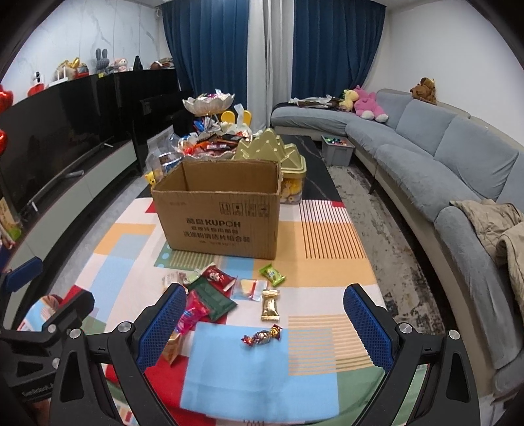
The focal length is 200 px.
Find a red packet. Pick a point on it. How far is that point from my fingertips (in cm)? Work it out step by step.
Where the fingertips would meet: pixel (266, 281), depth: about 12.9 cm
Red packet: pixel (216, 277), depth: about 35.1 cm
Ahead = object depth - fingertip depth = 35.1 - 12.9 = 22.2 cm
Right of the fingertips: about -8.9 cm
Down from the fingertips: about 5.7 cm
Distance = sqrt(ahead^2 + right^2 + down^2) = sqrt(22.2^2 + (-8.9)^2 + 5.7^2) = 24.6 cm
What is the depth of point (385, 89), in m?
1.956
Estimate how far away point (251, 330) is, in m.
0.293
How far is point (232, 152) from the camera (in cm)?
58.4
